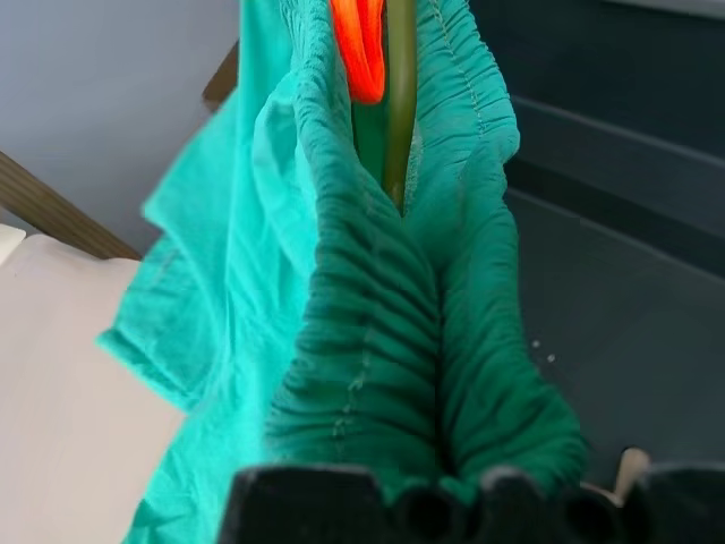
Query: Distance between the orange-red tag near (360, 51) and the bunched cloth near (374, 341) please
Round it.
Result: 8 cm
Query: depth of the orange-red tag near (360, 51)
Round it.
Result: 13 cm
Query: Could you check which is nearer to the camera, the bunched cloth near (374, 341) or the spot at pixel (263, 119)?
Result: the bunched cloth near (374, 341)
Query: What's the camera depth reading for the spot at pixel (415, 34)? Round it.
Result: 13 cm
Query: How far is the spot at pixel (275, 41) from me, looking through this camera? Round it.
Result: 17 cm
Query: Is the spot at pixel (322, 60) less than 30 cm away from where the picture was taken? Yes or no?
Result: yes
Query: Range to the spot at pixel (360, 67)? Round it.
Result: 13 cm
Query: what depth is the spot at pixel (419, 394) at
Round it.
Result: 9 cm
